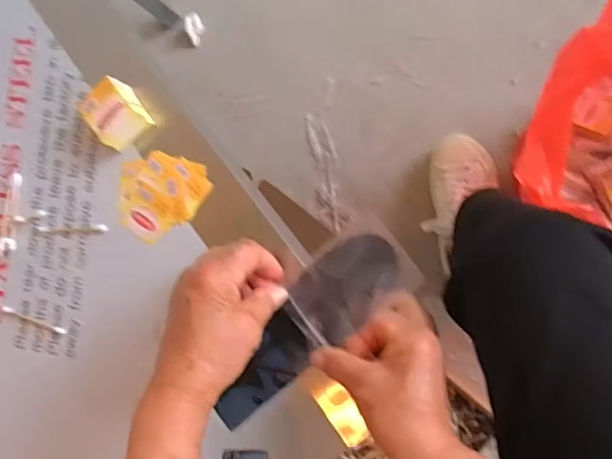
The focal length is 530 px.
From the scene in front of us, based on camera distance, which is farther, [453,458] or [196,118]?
[196,118]

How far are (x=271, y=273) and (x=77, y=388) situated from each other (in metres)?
0.215

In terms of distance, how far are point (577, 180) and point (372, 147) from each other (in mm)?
316

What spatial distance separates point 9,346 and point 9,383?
3.3 cm

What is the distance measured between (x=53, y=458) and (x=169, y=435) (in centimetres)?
22.4

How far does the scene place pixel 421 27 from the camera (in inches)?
33.10

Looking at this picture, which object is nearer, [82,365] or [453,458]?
[453,458]

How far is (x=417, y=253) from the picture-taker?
2.708 ft

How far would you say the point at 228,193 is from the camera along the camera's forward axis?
0.442 meters

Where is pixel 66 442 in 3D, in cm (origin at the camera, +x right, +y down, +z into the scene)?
(-21.0, 18.7, 47.2)

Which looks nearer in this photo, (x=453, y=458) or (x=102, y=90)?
(x=453, y=458)

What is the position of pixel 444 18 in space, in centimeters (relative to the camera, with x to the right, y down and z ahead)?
(21.9, -33.3, 83.1)

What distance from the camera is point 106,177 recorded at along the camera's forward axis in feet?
1.557

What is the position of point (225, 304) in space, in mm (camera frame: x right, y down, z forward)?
(-53, 49, 351)

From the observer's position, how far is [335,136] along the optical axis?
34.95 inches

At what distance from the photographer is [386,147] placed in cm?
85.8

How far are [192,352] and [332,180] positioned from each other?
1.921 ft

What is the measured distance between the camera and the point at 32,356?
1.595ft

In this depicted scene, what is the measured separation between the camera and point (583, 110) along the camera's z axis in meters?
0.648

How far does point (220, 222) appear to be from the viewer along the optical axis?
0.439 meters

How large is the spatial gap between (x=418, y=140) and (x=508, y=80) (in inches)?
6.34

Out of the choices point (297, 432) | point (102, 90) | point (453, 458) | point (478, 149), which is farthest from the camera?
point (478, 149)

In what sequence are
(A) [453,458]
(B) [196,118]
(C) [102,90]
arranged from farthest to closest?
(B) [196,118]
(C) [102,90]
(A) [453,458]
